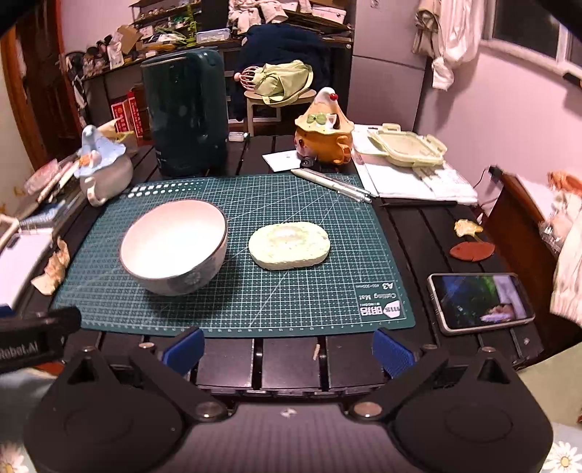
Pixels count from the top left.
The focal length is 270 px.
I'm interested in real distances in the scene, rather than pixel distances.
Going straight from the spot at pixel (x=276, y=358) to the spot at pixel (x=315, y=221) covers 19.7 centimetres.
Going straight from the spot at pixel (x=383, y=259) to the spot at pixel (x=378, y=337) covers 21.4 centimetres.
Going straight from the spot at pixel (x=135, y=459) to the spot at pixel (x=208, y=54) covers 42.9 centimetres.
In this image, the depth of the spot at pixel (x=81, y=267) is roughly 30.4 centimetres.
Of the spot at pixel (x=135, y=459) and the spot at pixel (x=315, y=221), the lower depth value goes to the spot at pixel (x=135, y=459).
